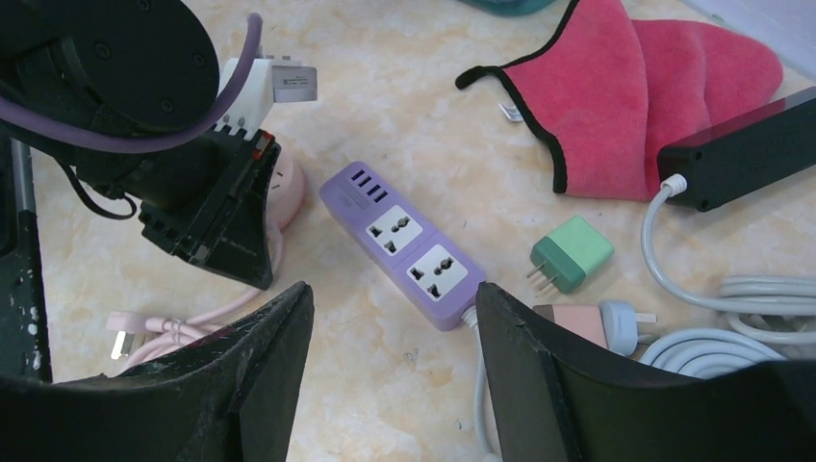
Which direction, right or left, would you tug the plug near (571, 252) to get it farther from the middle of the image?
right
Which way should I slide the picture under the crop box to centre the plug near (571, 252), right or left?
left
